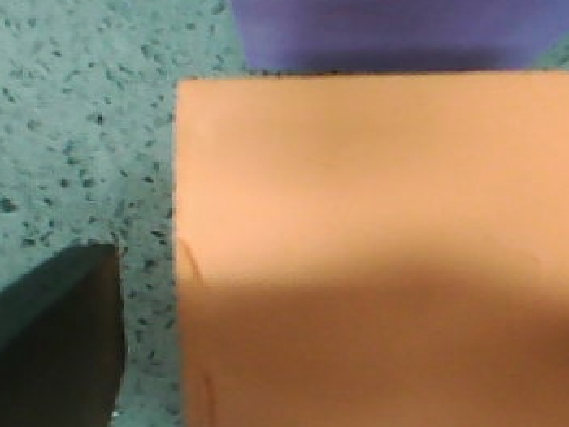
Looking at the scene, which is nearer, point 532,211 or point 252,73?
point 532,211

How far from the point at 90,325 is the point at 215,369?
19mm

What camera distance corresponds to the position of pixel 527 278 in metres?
0.110

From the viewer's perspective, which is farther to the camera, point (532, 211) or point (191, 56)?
point (191, 56)

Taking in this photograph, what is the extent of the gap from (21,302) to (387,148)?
5.0cm

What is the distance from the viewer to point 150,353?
0.558ft

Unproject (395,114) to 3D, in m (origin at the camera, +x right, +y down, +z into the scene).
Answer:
(0.016, -0.014, 0.112)

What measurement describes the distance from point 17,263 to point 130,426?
4.0cm

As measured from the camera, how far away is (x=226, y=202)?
0.371ft

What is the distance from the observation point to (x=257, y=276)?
112 millimetres

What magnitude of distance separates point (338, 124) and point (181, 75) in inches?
2.71

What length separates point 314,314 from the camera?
111 millimetres

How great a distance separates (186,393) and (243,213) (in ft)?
0.080

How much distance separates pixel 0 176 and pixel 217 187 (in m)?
0.077

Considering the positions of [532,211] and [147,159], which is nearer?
[532,211]

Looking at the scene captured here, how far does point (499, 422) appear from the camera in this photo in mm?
109

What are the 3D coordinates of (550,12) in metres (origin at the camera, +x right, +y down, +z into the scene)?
(0.043, -0.033, 0.124)

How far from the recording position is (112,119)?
6.80 inches

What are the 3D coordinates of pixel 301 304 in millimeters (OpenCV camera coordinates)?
(2, 12, 111)

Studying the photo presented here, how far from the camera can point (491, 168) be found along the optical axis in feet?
0.365

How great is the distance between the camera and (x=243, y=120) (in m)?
0.113
